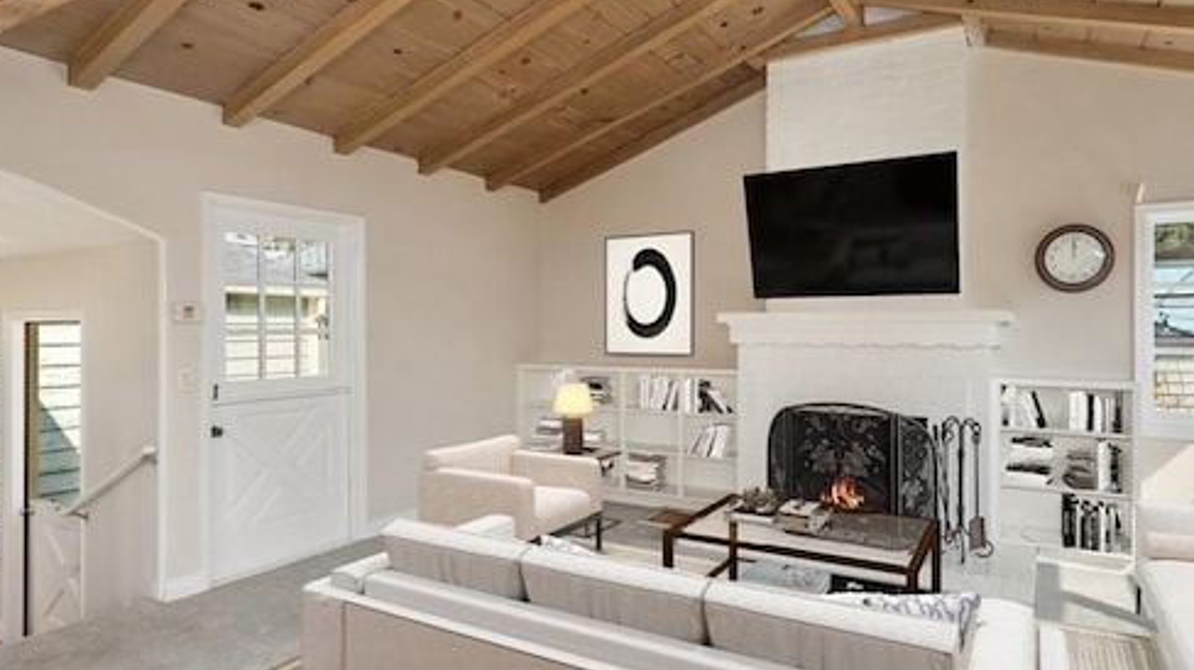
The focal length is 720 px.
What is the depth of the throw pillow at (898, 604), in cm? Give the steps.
Edges: (823, 596), (964, 645)
Physical size ≈ 38.4 cm
Apparent size = √((964 - 823)² + (645 - 596)²) = 149 px
Distance from the camera = focal length × physical size / apparent size = 720 × 38.4 / 149 = 185.6 cm
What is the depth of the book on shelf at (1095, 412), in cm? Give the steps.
Edges: (1067, 412), (1124, 412)
Physical size ≈ 34.2 cm
Apparent size = 1124 - 1067 = 57 px
Distance from the camera = focal length × physical size / apparent size = 720 × 34.2 / 57 = 432.0 cm
